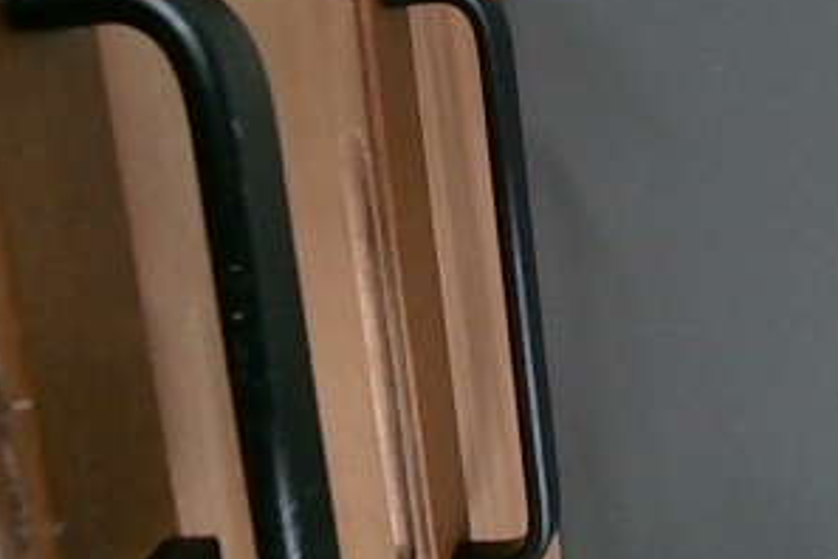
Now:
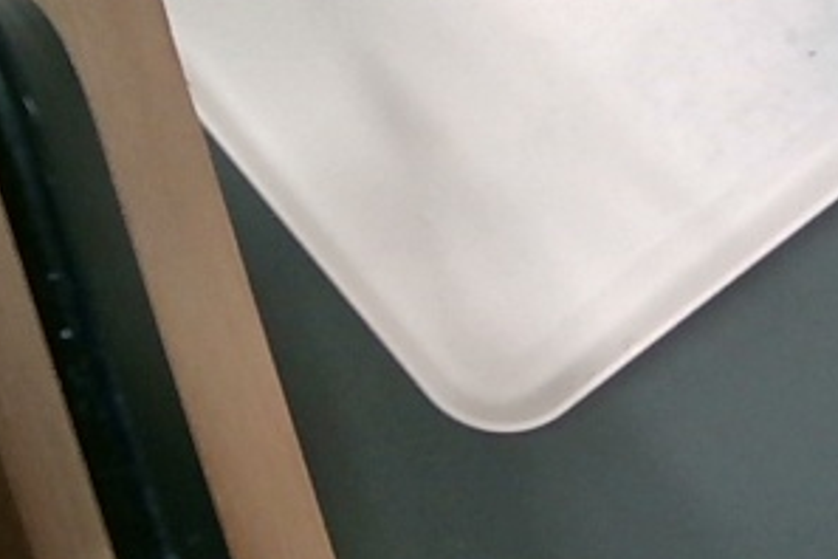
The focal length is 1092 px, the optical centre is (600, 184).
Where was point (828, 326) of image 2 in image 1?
out of view
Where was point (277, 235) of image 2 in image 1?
out of view
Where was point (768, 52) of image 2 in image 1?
out of view
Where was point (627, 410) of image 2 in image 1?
out of view
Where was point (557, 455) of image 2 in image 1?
out of view
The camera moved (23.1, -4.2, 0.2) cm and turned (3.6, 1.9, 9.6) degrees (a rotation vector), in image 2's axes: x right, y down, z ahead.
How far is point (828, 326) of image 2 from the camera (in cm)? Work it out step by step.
Same point in image 1: out of view, so can't triangulate
Depth by eye: about 37.4 cm
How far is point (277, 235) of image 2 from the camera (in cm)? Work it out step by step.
Same point in image 1: out of view, so can't triangulate
Depth by eye: about 39.3 cm
